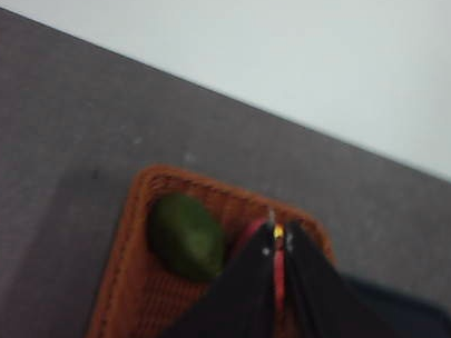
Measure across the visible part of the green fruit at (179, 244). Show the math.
Physical span ~ 5.5 cm
Opposite edges: (162, 259), (212, 217)
Span in the image = sqrt((212 - 162)**2 + (259 - 217)**2) = 65 px
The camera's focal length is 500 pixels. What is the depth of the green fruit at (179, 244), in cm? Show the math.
Depth = focal length * physical span / span in the image = 500 * 5.5 / 65 = 42.3 cm
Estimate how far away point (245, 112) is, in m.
0.787
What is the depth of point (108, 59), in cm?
72.8
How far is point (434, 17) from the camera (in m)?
0.763
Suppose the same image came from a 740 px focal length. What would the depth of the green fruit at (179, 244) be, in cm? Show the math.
Depth = focal length * physical span / span in the image = 740 * 5.5 / 65 = 62.6 cm
